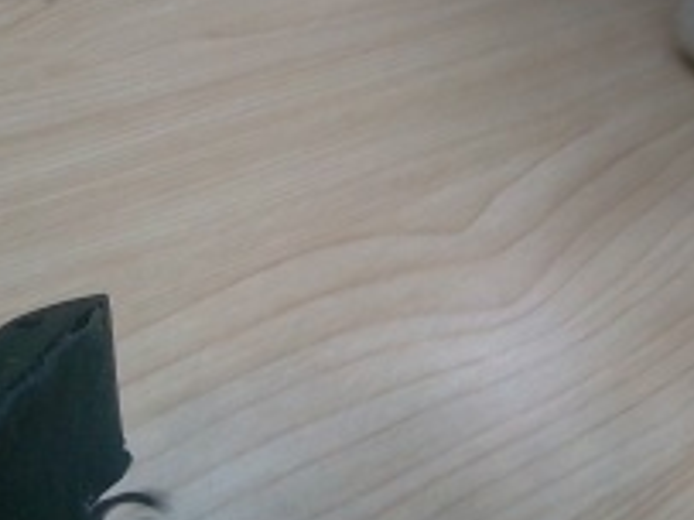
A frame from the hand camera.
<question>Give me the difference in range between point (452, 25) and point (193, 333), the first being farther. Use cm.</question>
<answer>8.4 centimeters.</answer>
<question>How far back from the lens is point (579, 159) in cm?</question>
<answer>20.7 centimeters.</answer>
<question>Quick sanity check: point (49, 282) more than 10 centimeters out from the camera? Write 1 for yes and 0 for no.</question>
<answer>1</answer>
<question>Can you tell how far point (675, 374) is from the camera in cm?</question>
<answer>16.0 centimeters.</answer>
